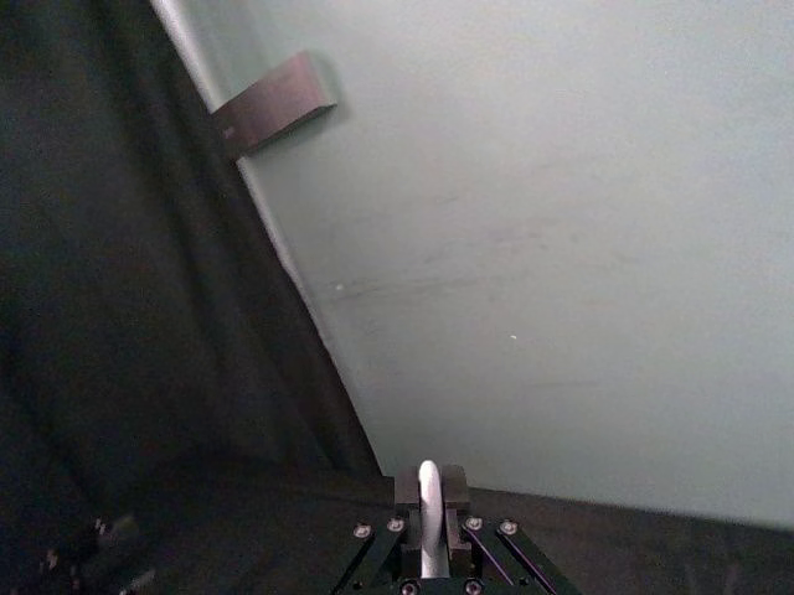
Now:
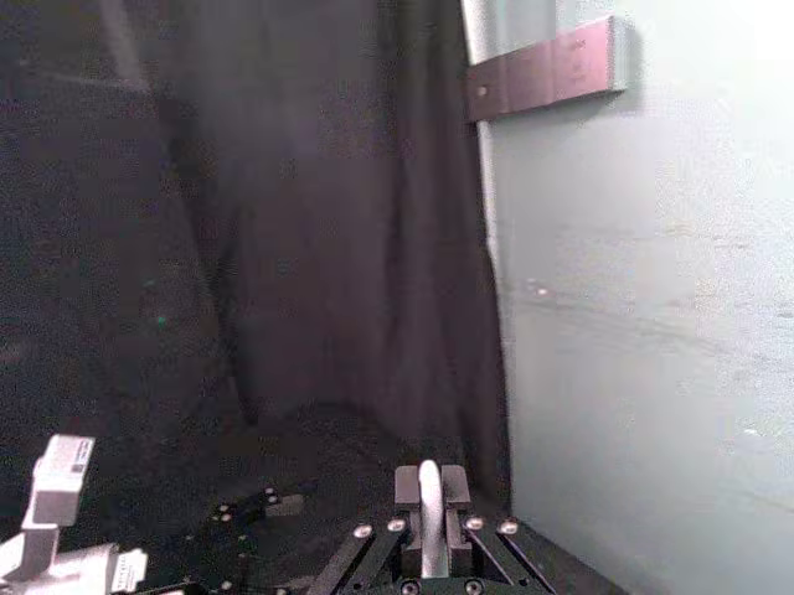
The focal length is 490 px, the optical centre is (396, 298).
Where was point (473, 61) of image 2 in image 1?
[213, 109]
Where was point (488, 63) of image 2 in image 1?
[226, 107]
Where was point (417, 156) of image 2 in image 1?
[190, 201]
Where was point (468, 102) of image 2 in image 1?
[221, 144]
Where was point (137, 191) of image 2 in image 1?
out of view
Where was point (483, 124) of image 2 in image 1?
[242, 161]
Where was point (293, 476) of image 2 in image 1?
[149, 529]
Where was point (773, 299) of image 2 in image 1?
[486, 231]
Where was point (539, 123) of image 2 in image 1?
[285, 146]
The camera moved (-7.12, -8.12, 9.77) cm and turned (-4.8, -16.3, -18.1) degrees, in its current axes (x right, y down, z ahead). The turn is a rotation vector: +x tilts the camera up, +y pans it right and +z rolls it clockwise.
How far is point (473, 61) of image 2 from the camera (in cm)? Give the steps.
In image 1: (213, 109)
Lens distortion: small
With the camera's turn undone = (213, 109) rotated by (4.8, 16.3, 18.1) degrees = (426, 44)
Parallax in x = 426 − 473 = -47 px
Pixels from centre = 426 − 396 = 30 px
Depth = (focal length × move right − pixels from centre × move ahead) ÷ parallax = (490 × (-7.12) − 30 × 9.77) ÷ (-47) = (-3488.8 − 293.1) ÷ (-47) = -3781.9 ÷ (-47) = 80.5 cm
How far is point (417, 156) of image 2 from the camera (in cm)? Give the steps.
In image 1: (190, 201)
Lens distortion: small
With the camera's turn undone = (190, 201) rotated by (4.8, 16.3, 18.1) degrees = (379, 130)
Parallax in x = 379 − 417 = -38 px
Pixels from centre = 379 − 396 = -17 px
Depth = (focal length × move right − pixels from centre × move ahead) ÷ parallax = (490 × (-7.12) − (-17) × 9.77) ÷ (-38) = (-3488.8 − (-166.09)) ÷ (-38) = -3322.71 ÷ (-38) = 87.4 cm
